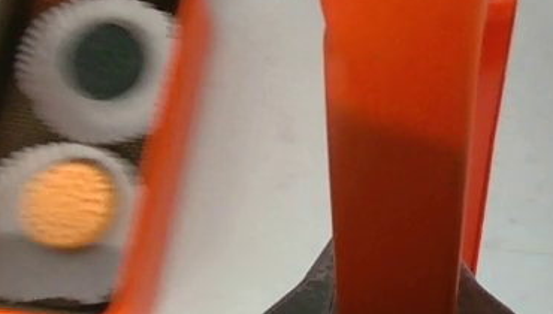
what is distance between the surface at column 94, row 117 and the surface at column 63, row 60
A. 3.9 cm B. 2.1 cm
A.
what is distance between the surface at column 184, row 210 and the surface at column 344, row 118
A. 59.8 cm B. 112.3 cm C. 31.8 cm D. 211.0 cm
C.
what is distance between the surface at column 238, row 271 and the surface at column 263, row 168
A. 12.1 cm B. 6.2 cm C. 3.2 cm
B.
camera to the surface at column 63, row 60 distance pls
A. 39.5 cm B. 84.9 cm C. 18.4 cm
A.
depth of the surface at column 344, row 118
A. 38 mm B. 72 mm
B.
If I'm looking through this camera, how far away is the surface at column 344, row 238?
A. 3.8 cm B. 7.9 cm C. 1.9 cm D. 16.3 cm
B.
